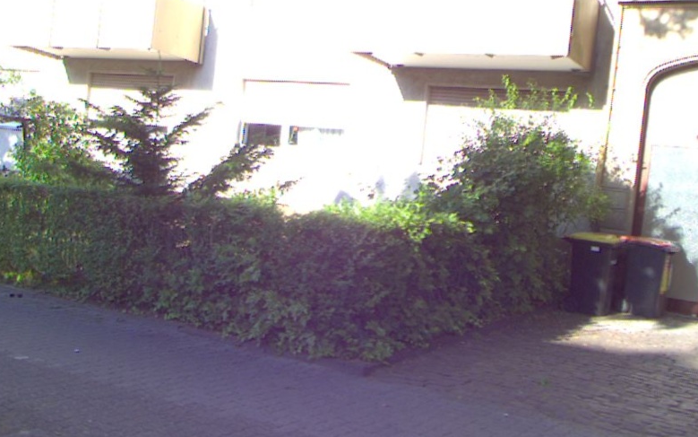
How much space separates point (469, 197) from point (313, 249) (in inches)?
127

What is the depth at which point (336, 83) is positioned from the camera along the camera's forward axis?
16261 millimetres

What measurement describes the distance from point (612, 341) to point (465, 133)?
3.99 meters

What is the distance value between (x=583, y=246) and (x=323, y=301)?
589cm

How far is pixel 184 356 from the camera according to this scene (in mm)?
7216

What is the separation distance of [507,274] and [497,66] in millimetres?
4806

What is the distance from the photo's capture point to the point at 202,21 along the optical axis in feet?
57.4

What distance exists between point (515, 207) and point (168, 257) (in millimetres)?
4367

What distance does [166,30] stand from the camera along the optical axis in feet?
54.7

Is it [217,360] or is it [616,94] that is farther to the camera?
[616,94]

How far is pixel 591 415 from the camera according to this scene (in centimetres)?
658

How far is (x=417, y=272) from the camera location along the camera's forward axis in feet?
27.6

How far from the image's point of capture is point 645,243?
12.5 metres

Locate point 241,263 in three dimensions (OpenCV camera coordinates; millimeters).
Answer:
(-953, 383, 7774)

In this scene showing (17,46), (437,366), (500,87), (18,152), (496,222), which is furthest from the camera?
(18,152)

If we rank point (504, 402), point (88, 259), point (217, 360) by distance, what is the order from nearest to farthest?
point (504, 402) → point (217, 360) → point (88, 259)

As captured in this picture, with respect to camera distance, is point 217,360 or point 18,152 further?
point 18,152

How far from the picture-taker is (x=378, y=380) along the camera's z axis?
726 cm

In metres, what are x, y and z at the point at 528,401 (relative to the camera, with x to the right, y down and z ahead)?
(1.36, 1.35, 6.82)

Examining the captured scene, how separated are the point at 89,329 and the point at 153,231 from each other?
46.4 inches

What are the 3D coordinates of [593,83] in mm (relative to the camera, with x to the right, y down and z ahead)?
(3779, -2008, 13911)

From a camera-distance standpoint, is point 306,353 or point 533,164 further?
point 533,164

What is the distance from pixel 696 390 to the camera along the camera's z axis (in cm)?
808
